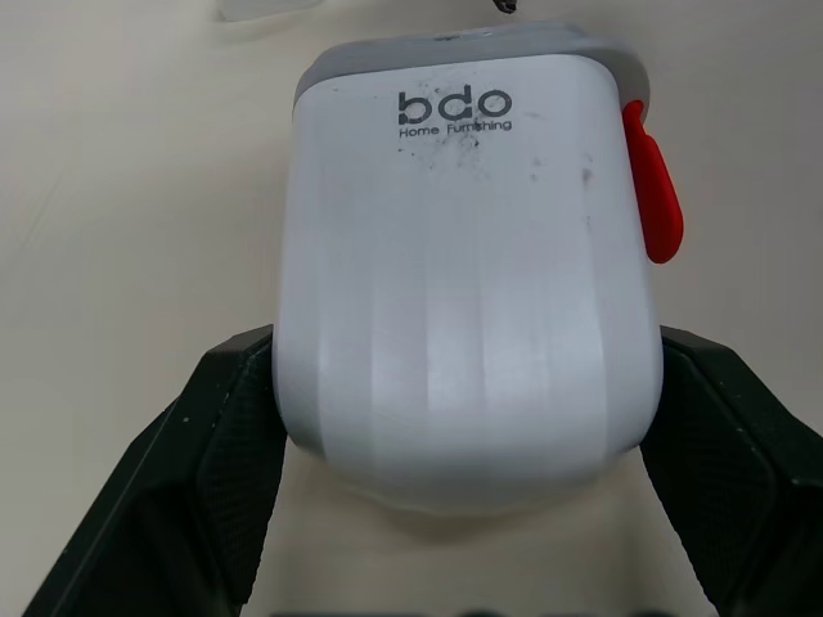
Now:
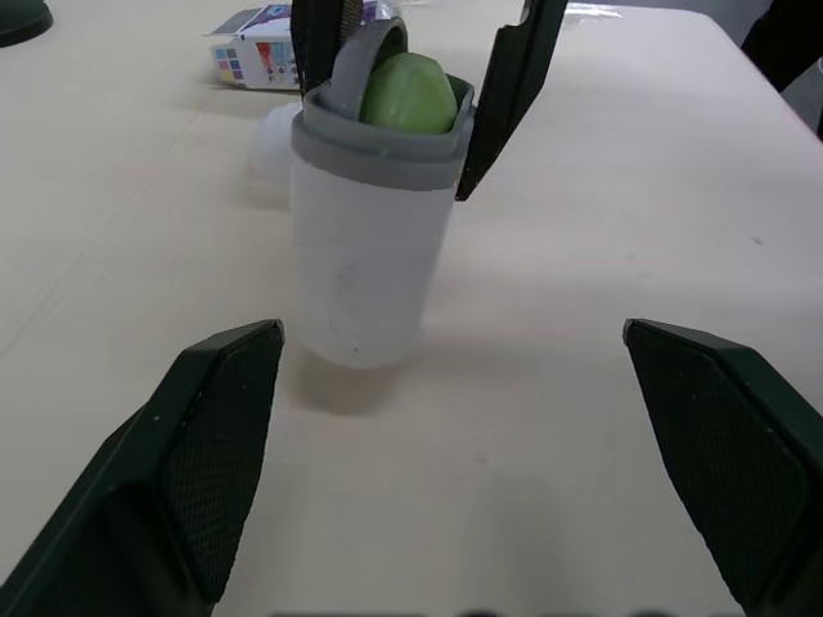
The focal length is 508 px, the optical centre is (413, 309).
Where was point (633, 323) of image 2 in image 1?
on the gripper
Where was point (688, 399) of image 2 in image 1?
on the gripper
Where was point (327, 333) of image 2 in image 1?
moved
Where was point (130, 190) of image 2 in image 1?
[117, 65]
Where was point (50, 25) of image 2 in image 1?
out of view
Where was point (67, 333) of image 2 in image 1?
[86, 190]
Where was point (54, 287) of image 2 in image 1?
[68, 158]
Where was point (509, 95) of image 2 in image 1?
out of view
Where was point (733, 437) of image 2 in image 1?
on the gripper
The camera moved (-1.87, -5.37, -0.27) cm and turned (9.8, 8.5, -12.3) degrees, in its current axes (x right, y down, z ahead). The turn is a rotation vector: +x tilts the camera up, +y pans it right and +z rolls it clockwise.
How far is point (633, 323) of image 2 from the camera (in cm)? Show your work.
In image 1: it moves with the camera, so can't triangulate
Depth by eye ≈ 10.1 cm
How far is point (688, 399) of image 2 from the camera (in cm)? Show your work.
In image 1: it moves with the camera, so can't triangulate
Depth by eye ≈ 8.0 cm
